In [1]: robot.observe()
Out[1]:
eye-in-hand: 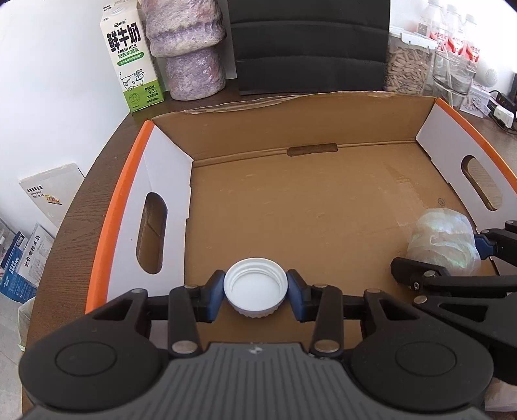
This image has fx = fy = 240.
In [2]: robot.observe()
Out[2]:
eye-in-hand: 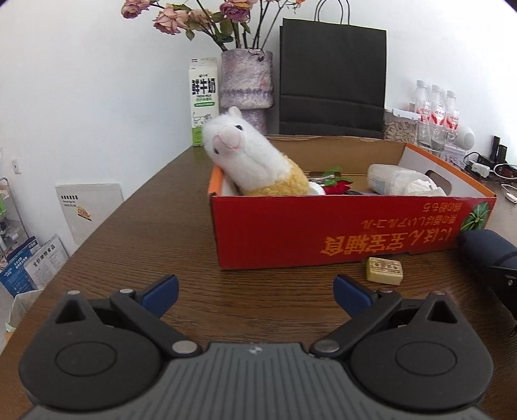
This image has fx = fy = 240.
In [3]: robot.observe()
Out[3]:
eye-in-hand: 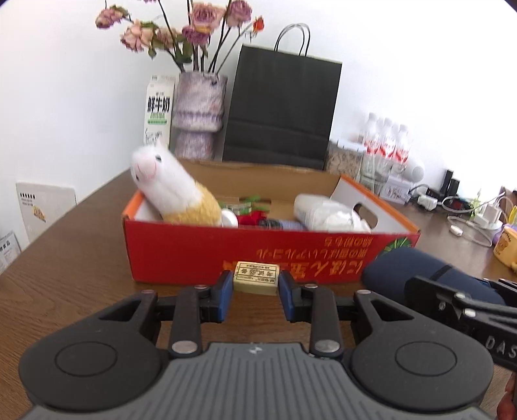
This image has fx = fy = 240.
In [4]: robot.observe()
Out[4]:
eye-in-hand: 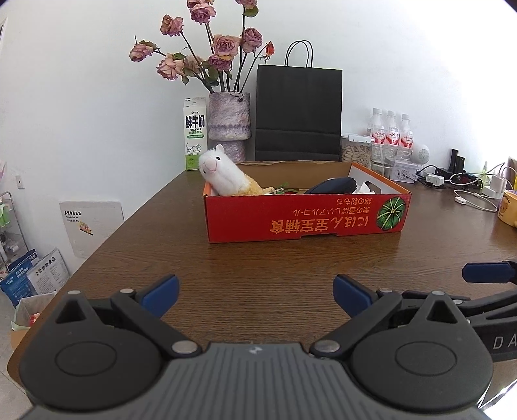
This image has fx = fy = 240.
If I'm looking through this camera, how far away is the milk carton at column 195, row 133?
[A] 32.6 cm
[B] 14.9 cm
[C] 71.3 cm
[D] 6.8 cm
[C]
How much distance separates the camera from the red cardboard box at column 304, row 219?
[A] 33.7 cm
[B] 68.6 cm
[A]
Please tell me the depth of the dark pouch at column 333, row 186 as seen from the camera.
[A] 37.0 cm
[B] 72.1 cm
[A]
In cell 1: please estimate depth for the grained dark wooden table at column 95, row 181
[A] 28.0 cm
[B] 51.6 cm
[A]
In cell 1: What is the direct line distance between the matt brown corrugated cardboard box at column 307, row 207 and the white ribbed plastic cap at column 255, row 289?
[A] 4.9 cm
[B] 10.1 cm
[B]
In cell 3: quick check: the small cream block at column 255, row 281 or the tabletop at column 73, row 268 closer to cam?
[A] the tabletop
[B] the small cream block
[B]
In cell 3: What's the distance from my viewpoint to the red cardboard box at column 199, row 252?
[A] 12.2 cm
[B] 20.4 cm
[B]
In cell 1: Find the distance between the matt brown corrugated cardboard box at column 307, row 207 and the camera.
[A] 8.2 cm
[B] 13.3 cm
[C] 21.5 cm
[C]
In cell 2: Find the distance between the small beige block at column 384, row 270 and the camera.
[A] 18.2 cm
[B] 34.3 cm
[A]
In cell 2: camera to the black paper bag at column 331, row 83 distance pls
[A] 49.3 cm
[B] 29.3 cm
[A]
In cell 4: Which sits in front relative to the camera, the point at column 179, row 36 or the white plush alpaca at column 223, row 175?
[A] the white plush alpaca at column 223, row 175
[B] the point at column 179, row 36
[A]
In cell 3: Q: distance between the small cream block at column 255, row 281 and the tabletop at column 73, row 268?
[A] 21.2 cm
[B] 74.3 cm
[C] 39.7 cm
[A]
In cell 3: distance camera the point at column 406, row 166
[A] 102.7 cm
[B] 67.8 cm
[B]
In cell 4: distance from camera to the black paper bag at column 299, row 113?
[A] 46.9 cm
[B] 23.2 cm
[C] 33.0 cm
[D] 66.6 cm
[D]
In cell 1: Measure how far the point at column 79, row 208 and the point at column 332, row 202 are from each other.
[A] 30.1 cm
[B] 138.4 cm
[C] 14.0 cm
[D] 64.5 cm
[A]
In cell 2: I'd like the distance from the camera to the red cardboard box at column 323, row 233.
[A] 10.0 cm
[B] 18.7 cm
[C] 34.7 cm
[B]
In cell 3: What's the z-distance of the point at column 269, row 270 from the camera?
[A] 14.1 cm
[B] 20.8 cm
[A]
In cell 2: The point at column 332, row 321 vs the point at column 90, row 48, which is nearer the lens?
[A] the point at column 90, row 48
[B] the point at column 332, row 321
[B]
